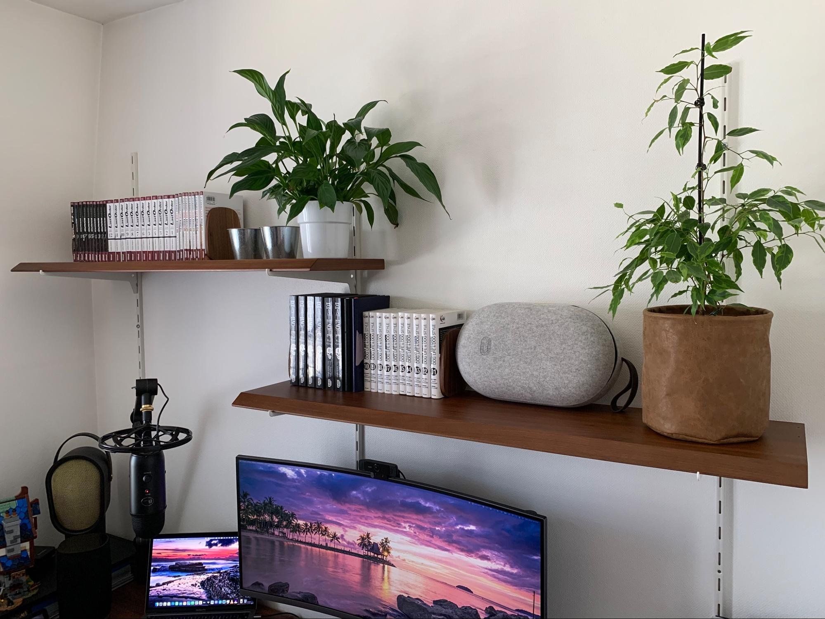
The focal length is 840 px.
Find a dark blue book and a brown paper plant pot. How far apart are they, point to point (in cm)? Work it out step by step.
Dark blue book: pixel (358, 335), depth ≈ 193.2 cm
Brown paper plant pot: pixel (706, 373), depth ≈ 146.4 cm
Offset across the image ≈ 64.1 cm
Depth offset = 193.2 − 146.4 = 46.8 cm
Straight-line distance = √(offset across the image² + depth offset²) = √(64.1² + 46.8²) = 79.4 cm
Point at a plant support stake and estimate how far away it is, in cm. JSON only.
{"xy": [701, 146], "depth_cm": 150.3}
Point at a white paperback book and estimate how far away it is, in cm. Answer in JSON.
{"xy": [437, 341], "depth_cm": 182.4}
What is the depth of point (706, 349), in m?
1.46
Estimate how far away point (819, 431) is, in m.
1.63
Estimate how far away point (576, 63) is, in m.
1.80
